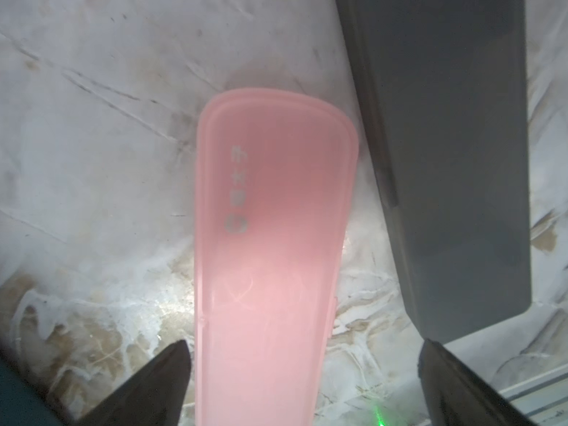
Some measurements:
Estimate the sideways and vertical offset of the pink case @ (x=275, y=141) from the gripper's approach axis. left: 15 mm, up: 66 mm
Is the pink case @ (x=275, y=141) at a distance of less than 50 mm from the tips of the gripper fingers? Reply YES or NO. NO
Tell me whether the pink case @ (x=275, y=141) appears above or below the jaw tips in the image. above
